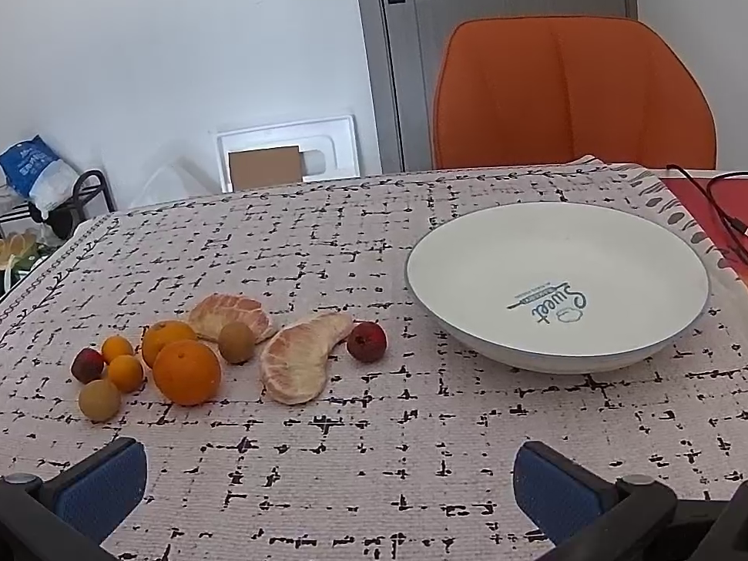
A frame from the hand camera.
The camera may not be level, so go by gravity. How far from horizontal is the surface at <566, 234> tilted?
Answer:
roughly 41 deg
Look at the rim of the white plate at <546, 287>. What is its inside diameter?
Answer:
roughly 18.3cm
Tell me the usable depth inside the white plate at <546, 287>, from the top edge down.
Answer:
roughly 3.4cm
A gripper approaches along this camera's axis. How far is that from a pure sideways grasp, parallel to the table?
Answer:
roughly 30 deg
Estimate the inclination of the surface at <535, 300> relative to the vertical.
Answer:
roughly 90 deg
